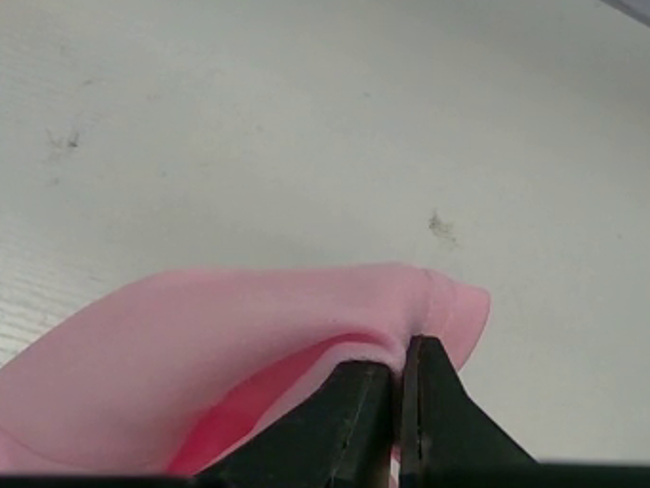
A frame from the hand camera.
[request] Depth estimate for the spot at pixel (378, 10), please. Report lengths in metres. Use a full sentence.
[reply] Seen from the camera, the spot at pixel (378, 10) lies at a depth of 0.469 metres.
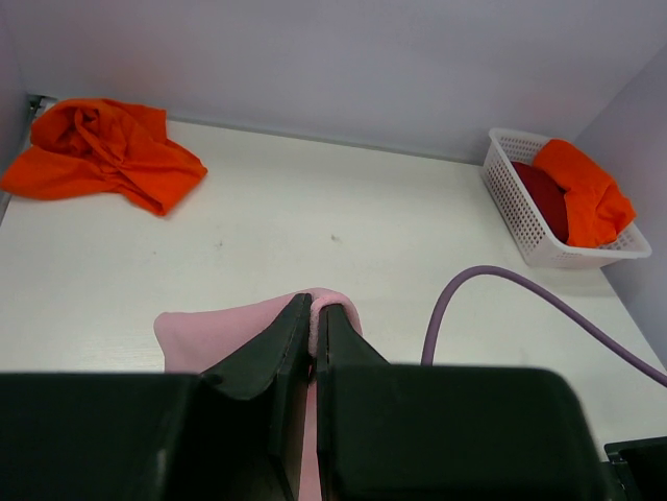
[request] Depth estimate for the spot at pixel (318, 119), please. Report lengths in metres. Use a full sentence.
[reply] Seen from the camera, the spot at pixel (318, 119) lies at a depth of 0.835 metres.
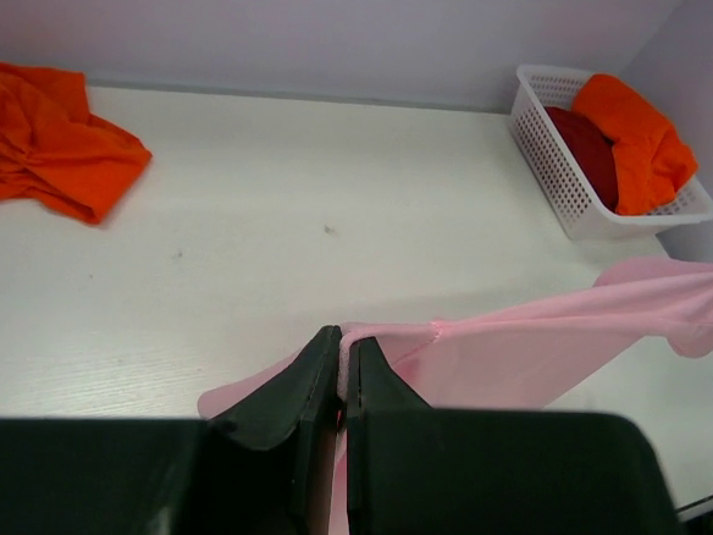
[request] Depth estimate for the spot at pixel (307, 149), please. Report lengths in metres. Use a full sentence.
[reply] Seen from the camera, the spot at pixel (307, 149) lies at a depth of 0.712 metres.
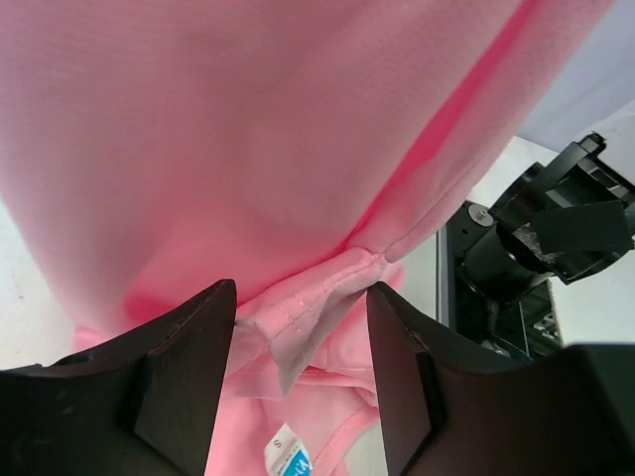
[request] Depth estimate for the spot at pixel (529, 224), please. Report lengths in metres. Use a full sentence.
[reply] Seen from the camera, the spot at pixel (529, 224) lies at a depth of 0.266 metres.
